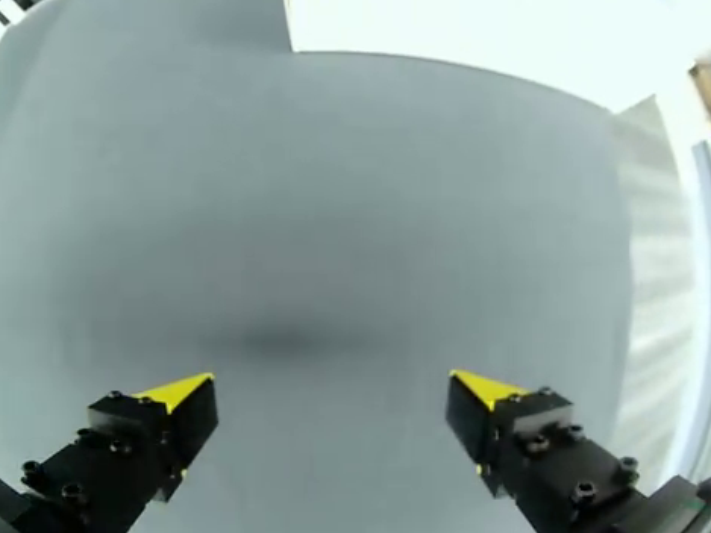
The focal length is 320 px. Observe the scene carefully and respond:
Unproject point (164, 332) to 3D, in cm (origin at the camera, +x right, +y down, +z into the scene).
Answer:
(-13.4, 4.8, 19.5)

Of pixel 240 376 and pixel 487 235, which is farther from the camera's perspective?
pixel 487 235

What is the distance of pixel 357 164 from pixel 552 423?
19.6 cm

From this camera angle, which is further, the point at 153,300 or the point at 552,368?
the point at 552,368

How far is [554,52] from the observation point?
0.202 metres

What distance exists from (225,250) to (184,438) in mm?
144

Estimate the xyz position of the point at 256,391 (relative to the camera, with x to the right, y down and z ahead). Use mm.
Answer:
(-65, 86, 200)

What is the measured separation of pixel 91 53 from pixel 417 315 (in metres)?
0.418

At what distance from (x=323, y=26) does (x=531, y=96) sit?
0.655ft

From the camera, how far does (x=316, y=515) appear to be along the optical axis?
7.70 inches

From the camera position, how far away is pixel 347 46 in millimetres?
222

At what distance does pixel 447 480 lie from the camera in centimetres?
20.8

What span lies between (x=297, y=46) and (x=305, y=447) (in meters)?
0.309

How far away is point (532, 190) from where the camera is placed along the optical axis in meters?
0.233

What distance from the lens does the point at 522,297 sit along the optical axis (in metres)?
0.225

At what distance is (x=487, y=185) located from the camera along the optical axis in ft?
0.750

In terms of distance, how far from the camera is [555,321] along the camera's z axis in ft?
0.746

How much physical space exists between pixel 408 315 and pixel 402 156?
0.113 meters

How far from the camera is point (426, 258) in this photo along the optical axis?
21.9cm

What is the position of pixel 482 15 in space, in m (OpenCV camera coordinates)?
(0.104, -0.192, 0.179)

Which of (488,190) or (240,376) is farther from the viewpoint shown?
(488,190)
